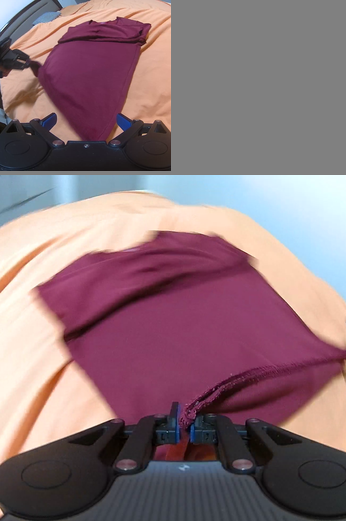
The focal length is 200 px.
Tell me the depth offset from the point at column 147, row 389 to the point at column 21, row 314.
55 mm
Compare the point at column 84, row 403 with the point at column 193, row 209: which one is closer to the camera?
the point at column 84, row 403
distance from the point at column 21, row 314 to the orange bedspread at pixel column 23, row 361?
108 mm
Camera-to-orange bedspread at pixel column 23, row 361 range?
226 mm
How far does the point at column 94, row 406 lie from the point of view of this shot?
207 mm
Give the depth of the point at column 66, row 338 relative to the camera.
258 mm
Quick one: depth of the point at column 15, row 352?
233 mm
